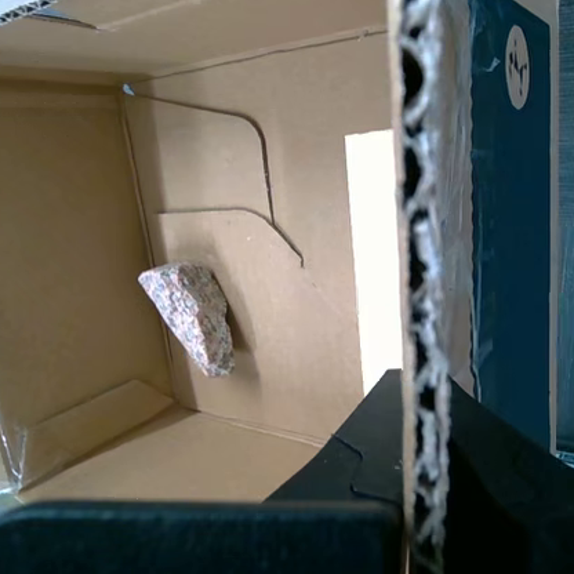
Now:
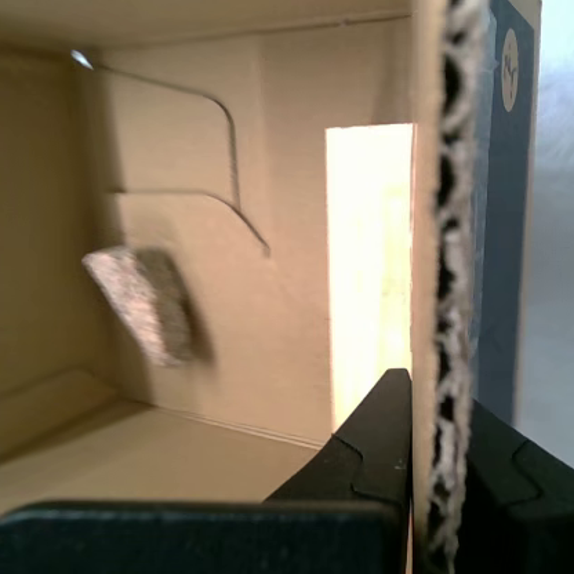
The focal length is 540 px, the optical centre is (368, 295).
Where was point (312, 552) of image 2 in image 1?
on the gripper
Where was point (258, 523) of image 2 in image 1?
on the gripper
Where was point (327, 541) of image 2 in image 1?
on the gripper
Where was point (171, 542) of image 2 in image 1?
on the gripper
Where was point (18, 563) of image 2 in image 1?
on the gripper
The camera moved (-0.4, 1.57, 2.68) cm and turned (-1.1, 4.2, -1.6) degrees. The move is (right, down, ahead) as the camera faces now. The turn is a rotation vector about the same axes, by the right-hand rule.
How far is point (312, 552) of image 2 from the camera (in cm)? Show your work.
Same point in image 1: it moves with the camera, so can't triangulate
Estimated depth ≈ 3.5 cm
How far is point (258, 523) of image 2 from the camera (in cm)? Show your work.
Same point in image 1: it moves with the camera, so can't triangulate
Estimated depth ≈ 3.5 cm
